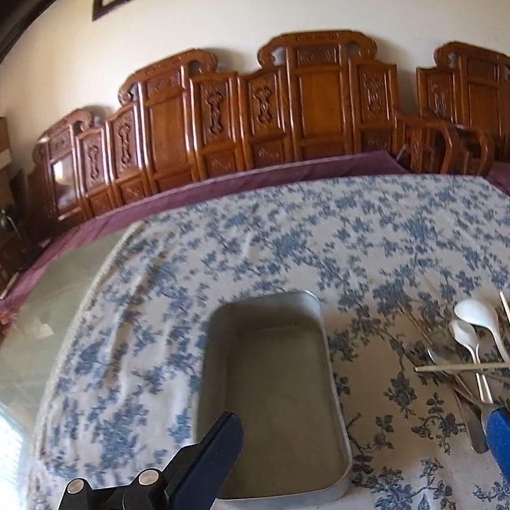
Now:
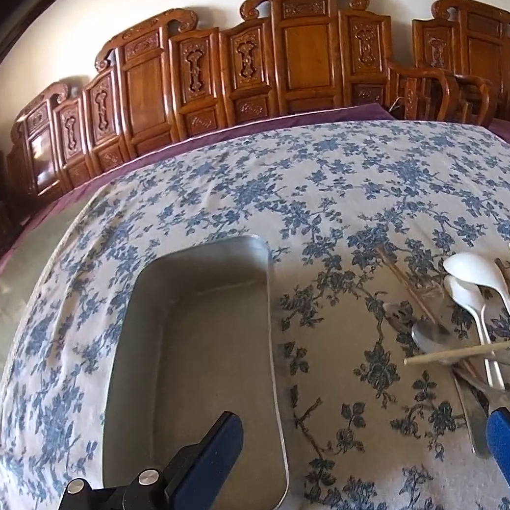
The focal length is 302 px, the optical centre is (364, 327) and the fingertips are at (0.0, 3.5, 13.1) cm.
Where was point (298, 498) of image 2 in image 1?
[346, 483]
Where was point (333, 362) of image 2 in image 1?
[368, 387]
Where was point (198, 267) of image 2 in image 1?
[256, 313]
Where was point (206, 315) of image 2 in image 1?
[263, 350]
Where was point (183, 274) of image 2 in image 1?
[244, 317]
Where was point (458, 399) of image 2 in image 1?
[459, 412]
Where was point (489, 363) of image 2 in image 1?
[481, 386]
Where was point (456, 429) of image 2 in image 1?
[458, 433]
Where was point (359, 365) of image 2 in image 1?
[387, 388]
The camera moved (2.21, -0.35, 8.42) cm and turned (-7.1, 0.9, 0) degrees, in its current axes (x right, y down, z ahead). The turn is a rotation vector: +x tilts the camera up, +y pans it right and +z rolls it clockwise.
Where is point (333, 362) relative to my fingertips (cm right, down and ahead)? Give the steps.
Match in image 1: (368, 387)
Lens distortion: small
With the camera's turn undone = (368, 387) rotated by (7.1, -0.9, 0) degrees = (363, 349)
Shift in x = 363 - 333 = 30 px
Pixels from centre = 363 - 364 = -1 px
Depth = (focal length * move right - pixels from centre * move ahead) / shift = (302 * 2.21 - (-1) * 8.42) / 30 = (667.42 - (-8.42)) / 30 = 675.84 / 30 = 22.5 cm
Right of the camera = (x - centre x) * depth / focal length = (333 - 364) * 22.5 / 302 = -2.3 cm
Down from the camera = (y - centre y) * depth / focal length = (362 - 327) * 22.5 / 302 = 2.6 cm
Offset = (right, down, depth) - fingertips = (-2.3, 2.6, 22.5) - (0.0, 3.5, 13.1) = (-2.3, -0.9, 9.4) cm
Would closing now pinch that exact spot? no
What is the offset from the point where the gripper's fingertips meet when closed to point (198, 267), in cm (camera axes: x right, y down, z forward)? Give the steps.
Match in image 1: (256, 313)
Lens distortion: too large to triangulate
Depth by eye ≈ 23.5 cm
Right of the camera ≈ -14.8 cm
Down from the camera ≈ -5.3 cm
Offset = (right, down, depth) - fingertips = (-14.8, -5.3, 23.5) - (0.0, 3.5, 13.1) = (-14.8, -8.8, 10.4) cm
Would closing now pinch that exact spot? no
